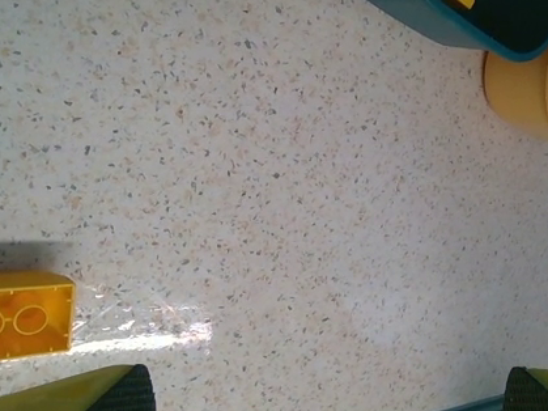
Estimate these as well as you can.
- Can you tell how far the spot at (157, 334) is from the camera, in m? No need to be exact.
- 0.28 meters.
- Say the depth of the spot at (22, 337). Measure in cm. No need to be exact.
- 22 centimeters.
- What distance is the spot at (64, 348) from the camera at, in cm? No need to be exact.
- 23 centimeters.
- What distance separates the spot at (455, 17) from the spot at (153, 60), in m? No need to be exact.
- 0.15 meters.
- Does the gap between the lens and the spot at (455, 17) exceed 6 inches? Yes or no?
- Yes.
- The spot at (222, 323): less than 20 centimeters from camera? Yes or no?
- No.
